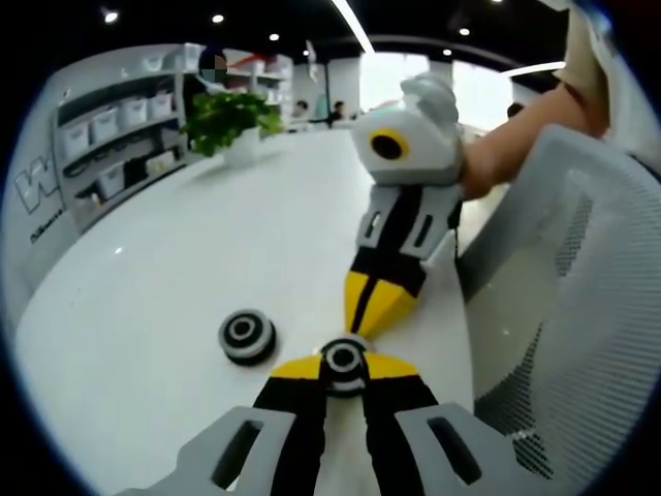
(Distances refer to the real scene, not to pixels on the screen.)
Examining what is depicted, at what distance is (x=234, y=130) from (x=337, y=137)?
0.651 m

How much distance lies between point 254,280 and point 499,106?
18.777ft

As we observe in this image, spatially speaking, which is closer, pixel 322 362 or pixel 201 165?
pixel 322 362

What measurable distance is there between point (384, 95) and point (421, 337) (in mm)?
5162

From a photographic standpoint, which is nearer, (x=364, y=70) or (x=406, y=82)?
(x=406, y=82)

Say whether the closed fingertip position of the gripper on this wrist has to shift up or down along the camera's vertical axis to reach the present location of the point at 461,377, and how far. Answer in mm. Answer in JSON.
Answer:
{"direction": "down", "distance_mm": 28}

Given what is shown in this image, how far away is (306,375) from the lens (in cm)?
8.8

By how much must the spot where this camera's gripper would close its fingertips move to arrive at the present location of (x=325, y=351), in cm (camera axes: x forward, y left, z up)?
(1.3, 1.1, -0.3)

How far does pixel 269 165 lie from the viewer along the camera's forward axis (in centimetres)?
61.7

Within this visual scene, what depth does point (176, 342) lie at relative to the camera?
144 mm

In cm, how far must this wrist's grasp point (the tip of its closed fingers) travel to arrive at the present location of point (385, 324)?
4.8

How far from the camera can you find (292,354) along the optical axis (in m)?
0.144

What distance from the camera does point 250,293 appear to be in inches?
7.67

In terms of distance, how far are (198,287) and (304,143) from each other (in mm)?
976

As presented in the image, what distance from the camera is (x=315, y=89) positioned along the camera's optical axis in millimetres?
3780

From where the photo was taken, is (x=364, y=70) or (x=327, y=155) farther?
(x=364, y=70)

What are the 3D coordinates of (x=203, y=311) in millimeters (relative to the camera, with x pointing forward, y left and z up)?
(175, 127, -55)

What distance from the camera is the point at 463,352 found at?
0.134m

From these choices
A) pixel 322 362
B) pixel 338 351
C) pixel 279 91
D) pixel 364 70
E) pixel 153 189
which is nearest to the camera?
pixel 322 362

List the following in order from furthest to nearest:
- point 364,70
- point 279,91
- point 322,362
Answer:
point 364,70, point 279,91, point 322,362

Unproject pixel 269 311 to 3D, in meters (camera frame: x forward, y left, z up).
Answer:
(0.177, 0.059, -0.049)

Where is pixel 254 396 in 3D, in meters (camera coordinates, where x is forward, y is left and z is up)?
(0.117, 0.056, -0.095)

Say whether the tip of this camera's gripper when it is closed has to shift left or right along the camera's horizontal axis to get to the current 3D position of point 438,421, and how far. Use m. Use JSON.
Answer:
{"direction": "right", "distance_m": 0.031}

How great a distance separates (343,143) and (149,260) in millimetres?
872

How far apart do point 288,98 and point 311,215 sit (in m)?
4.418

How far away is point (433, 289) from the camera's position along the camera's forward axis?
7.41 inches

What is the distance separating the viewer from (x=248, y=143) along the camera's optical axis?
2.064 feet
